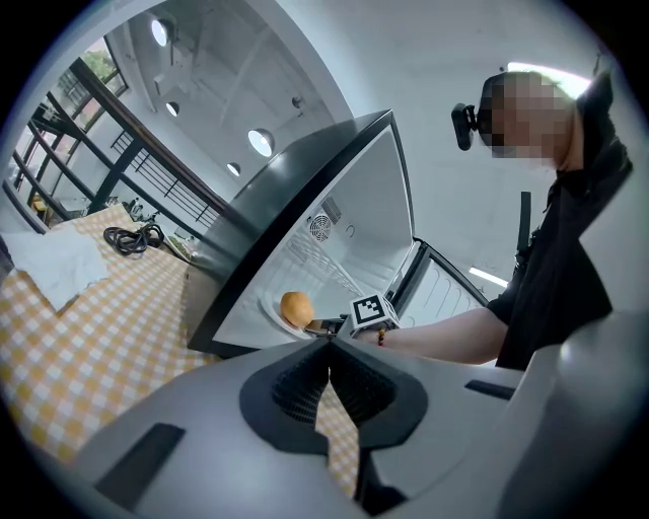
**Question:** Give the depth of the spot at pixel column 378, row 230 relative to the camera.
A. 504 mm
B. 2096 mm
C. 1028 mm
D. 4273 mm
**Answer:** A

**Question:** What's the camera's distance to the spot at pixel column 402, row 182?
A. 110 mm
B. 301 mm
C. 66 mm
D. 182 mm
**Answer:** B

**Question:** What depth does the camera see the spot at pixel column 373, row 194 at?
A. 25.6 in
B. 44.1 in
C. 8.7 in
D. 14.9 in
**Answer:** D

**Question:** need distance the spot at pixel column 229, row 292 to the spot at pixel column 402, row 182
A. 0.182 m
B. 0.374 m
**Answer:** B

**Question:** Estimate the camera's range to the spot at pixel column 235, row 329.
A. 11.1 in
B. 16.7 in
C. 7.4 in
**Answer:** C

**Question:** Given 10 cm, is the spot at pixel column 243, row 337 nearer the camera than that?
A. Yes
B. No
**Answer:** B

